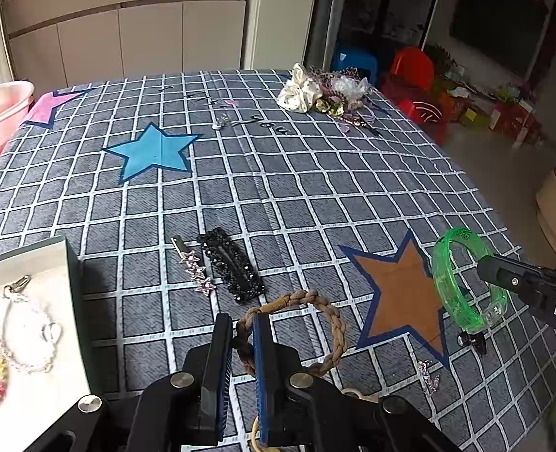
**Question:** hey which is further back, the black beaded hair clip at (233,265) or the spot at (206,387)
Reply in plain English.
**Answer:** Comparing the spot at (206,387) and the black beaded hair clip at (233,265), the more distant object is the black beaded hair clip at (233,265).

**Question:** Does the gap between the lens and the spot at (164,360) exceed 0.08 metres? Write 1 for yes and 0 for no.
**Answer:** 1

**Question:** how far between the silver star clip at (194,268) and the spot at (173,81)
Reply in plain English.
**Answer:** The distance from the silver star clip at (194,268) to the spot at (173,81) is 0.433 metres.

